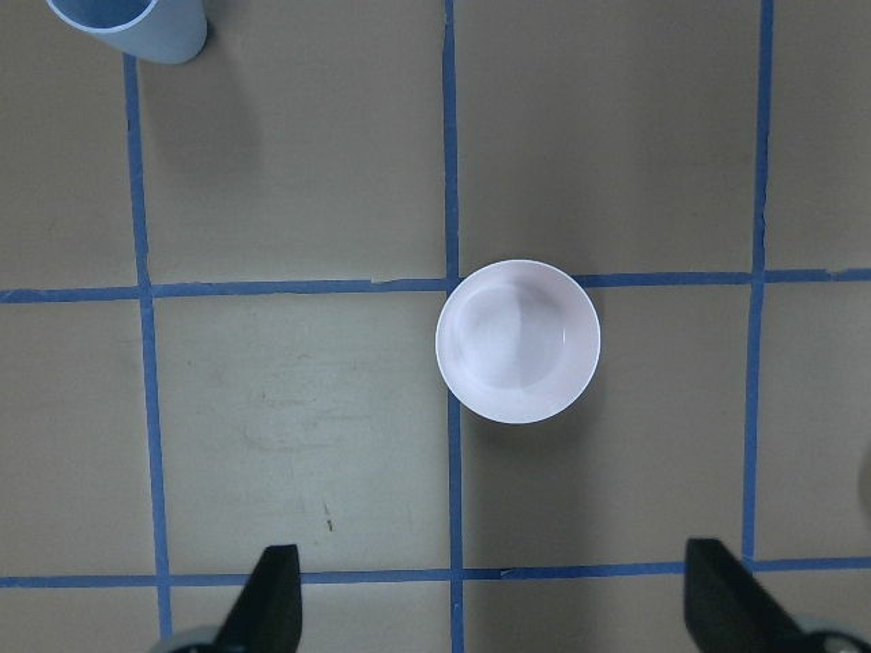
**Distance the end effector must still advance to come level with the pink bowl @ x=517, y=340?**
That'd be 13.3 in.

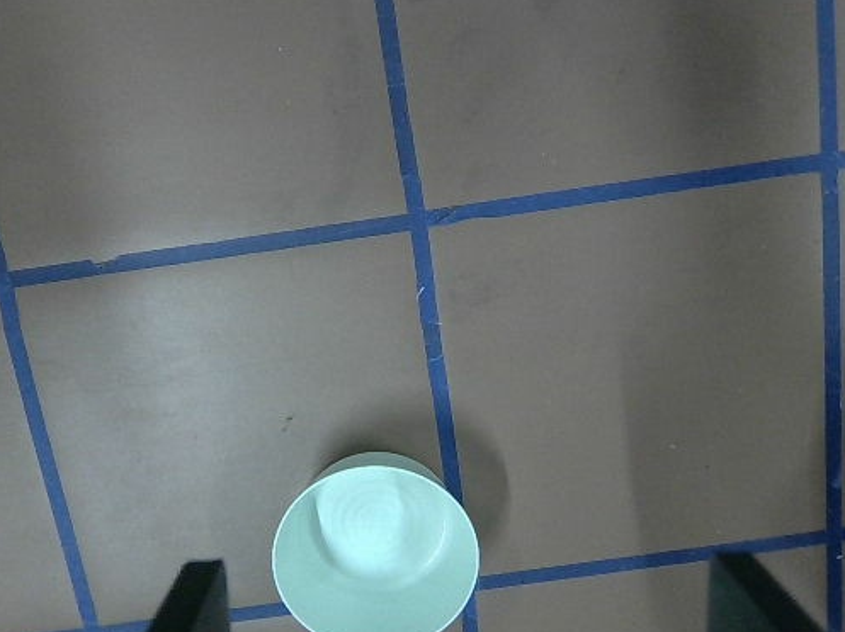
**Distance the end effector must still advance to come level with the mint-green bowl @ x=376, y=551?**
That'd be 12.8 in.

